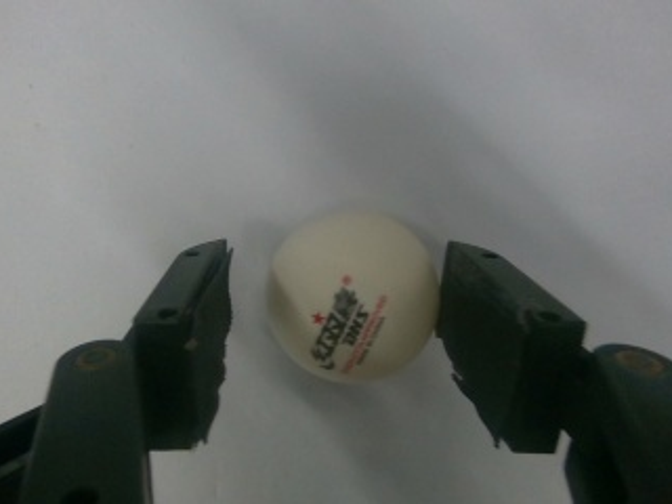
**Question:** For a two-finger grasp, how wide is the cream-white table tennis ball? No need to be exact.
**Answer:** 3 cm

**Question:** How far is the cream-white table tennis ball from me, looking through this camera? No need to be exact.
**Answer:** 9 cm

